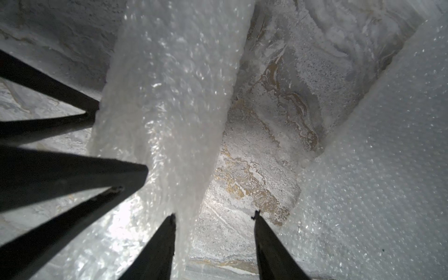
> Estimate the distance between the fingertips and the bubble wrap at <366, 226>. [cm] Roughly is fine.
26 centimetres.
